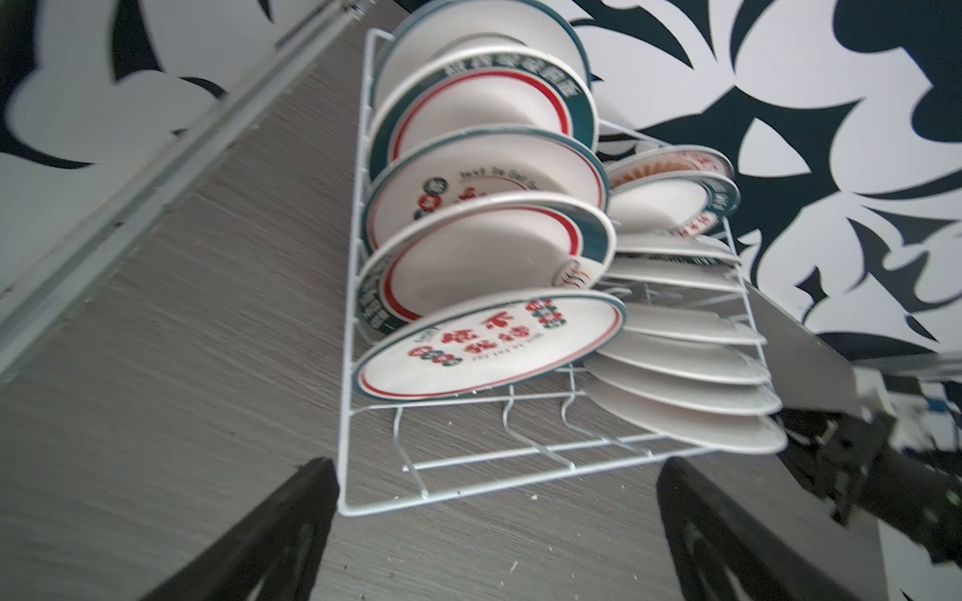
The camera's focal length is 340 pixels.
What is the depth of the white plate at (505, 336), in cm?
22.8
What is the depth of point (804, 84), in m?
0.401
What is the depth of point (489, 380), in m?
0.260
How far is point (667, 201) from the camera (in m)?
0.322
